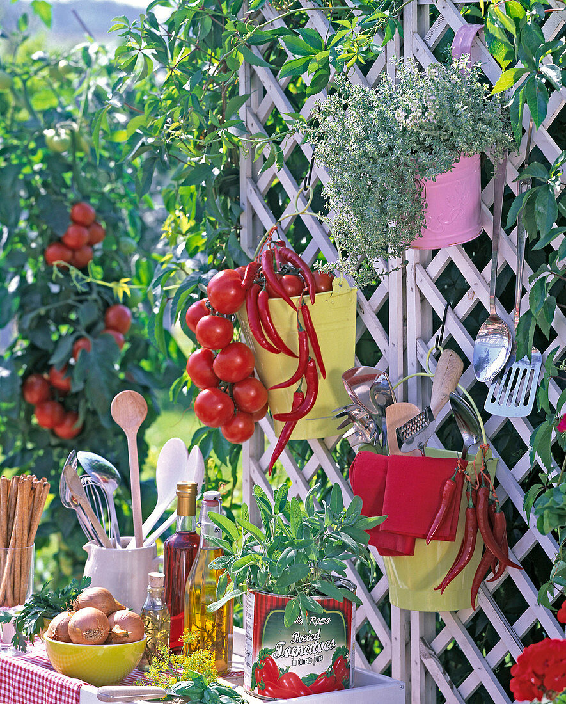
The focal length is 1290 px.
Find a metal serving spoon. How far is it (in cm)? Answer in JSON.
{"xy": [494, 325], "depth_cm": 167.8}
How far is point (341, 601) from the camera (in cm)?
163.2
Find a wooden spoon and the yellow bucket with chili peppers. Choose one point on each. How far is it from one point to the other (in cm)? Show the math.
Wooden spoon: pixel (130, 424), depth ≈ 193.2 cm
Yellow bucket with chili peppers: pixel (437, 560), depth ≈ 170.1 cm
Difference in the image plane ≈ 46.2 cm
Depth difference = 193.2 − 170.1 = 23.1 cm
Distance = √(difference in the image plane² + depth difference²) = √(46.2² + 23.1²) = 51.7 cm
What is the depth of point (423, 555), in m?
1.705
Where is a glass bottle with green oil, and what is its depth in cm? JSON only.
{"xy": [206, 594], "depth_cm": 175.5}
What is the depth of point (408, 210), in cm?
166.3
